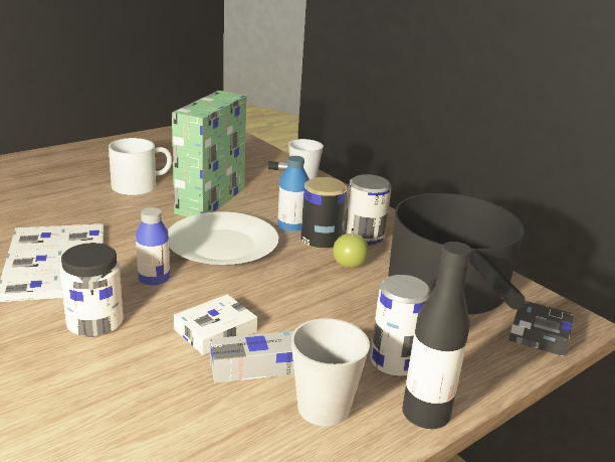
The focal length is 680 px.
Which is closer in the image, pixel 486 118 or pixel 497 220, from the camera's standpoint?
pixel 497 220

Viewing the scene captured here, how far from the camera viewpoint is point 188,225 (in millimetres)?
1217

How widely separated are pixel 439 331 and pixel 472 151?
871 mm

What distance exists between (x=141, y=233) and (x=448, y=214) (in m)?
0.518

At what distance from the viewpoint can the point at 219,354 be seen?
0.857 m

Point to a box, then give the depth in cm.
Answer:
[214, 322], 93.8 cm

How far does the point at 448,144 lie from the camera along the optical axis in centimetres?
159.6

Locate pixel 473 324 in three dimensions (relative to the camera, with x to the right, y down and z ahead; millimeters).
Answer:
(249, 140, 1023)

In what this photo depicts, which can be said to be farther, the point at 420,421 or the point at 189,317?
the point at 189,317

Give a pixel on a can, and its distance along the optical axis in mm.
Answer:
(323, 211), 1162 mm

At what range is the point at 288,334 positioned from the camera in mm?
905

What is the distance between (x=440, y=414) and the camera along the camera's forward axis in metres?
0.810

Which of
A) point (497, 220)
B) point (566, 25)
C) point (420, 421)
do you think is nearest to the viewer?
point (420, 421)

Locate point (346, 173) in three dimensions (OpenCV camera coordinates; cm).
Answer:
(10.8, -16.0, 191.0)

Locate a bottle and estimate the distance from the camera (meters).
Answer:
(439, 343), 0.763 meters

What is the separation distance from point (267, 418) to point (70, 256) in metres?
0.340

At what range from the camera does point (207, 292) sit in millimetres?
1053

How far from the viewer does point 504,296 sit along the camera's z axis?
843 millimetres

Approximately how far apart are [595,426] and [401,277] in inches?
33.04

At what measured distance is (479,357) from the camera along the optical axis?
951 mm
